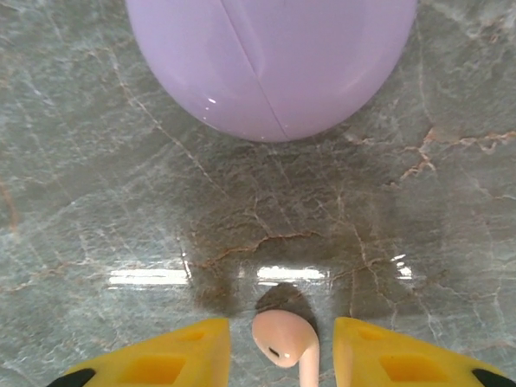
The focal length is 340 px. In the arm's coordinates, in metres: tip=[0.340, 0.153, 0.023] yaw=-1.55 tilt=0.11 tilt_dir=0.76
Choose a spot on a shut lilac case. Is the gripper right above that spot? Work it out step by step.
Shut lilac case: pixel (268, 61)
Where the gripper would land: (281, 332)
Offset right in the picture ~ -0.002 m
Offset up in the picture ~ 0.069 m
Picture right, in the arm's axes = (cos(yaw), sin(yaw)) = (cos(-1.55), sin(-1.55)) = (0.021, -1.000)
Picture up, in the arm's axes = (-sin(yaw), cos(yaw)) = (1.000, 0.021)
Move = offset right * picture right + offset up * picture up = -0.002 * (0.021, -1.000) + 0.069 * (1.000, 0.021) = (0.069, 0.003) m
Goal = tip + move = (0.340, 0.153) + (0.069, 0.003) = (0.409, 0.156) m
Length of the move = sqrt(0.069**2 + 0.003**2) = 0.069 m
Lined up (within 0.02 m)? 0.069 >= 0.02, so no
